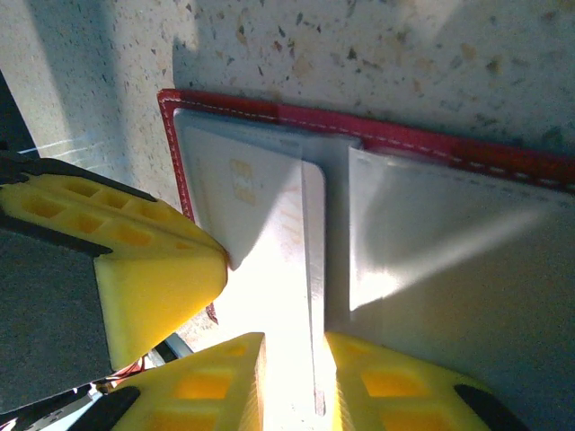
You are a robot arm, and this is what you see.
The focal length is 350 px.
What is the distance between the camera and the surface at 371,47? about 60 millimetres
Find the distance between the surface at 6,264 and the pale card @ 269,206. about 62 millimetres
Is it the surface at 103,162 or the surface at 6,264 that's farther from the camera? the surface at 103,162
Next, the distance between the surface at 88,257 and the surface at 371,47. about 76 millimetres
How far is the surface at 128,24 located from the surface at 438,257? about 130 millimetres
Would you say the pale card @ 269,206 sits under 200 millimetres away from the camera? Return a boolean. true
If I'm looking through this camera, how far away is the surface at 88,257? about 82 millimetres
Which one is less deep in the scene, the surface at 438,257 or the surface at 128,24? the surface at 438,257
